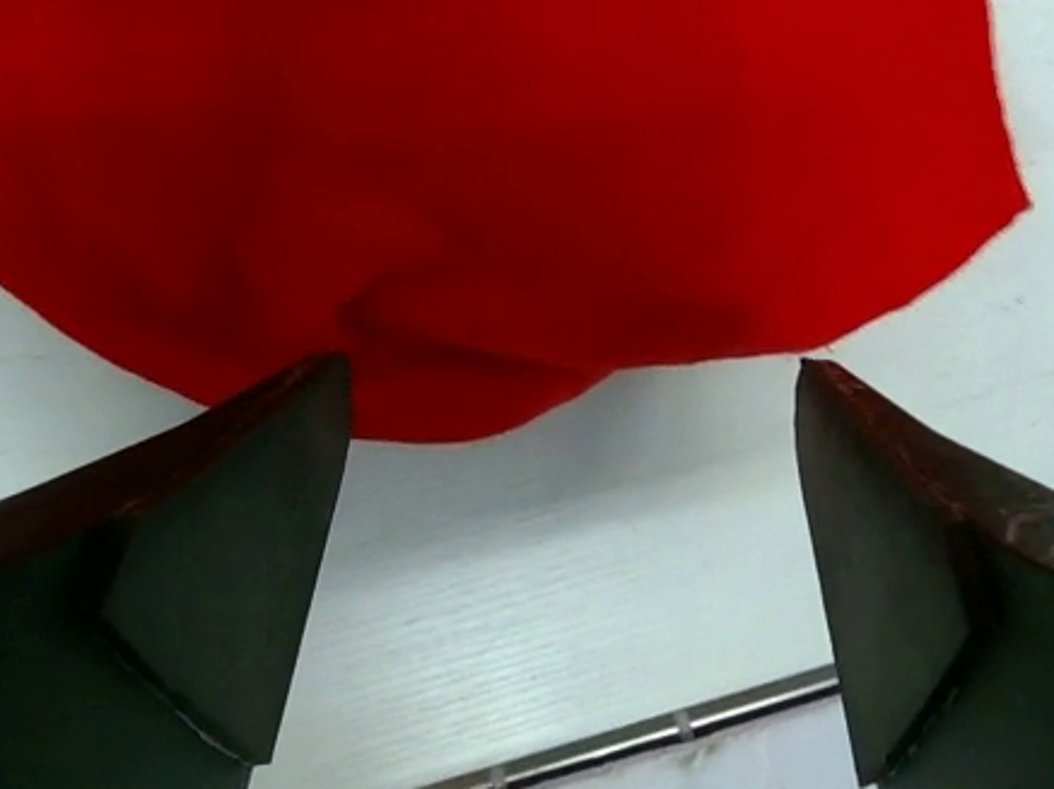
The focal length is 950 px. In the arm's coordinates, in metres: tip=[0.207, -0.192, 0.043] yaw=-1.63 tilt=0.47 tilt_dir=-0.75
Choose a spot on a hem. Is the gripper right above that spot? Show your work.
Hem: pixel (481, 421)
Going straight down, the gripper lands at: (527, 294)
Error right in the image ~ -0.010 m
Error up in the image ~ -0.030 m
Image right, in the arm's axes = (cos(yaw), sin(yaw)) = (cos(-1.63), sin(-1.63)) = (-0.059, -0.998)
Image up, in the arm's axes = (-sin(yaw), cos(yaw)) = (0.998, -0.059)
Move = error right * image right + error up * image up = -0.010 * (-0.059, -0.998) + (-0.030) * (0.998, -0.059) = (-0.029, 0.012) m
New position = tip + move = (0.207, -0.192) + (-0.029, 0.012) = (0.178, -0.180) m
Distance to move = sqrt((-0.029)**2 + 0.012**2) = 0.031 m
Lined up (within 0.02 m)? 0.031 >= 0.02, so no
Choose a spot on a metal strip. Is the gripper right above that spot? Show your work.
Metal strip: pixel (572, 749)
Going straight down, the gripper lands at: (527, 294)
Error right in the image ~ 0.009 m
Error up in the image ~ -0.156 m
Image right, in the arm's axes = (cos(yaw), sin(yaw)) = (cos(-1.63), sin(-1.63)) = (-0.059, -0.998)
Image up, in the arm's axes = (-sin(yaw), cos(yaw)) = (0.998, -0.059)
Move = error right * image right + error up * image up = 0.009 * (-0.059, -0.998) + (-0.156) * (0.998, -0.059) = (-0.156, 0.000) m
New position = tip + move = (0.207, -0.192) + (-0.156, 0.000) = (0.051, -0.192) m
Distance to move = sqrt((-0.156)**2 + 0.000**2) = 0.156 m
Lined up (within 0.02 m)? 0.156 >= 0.02, so no
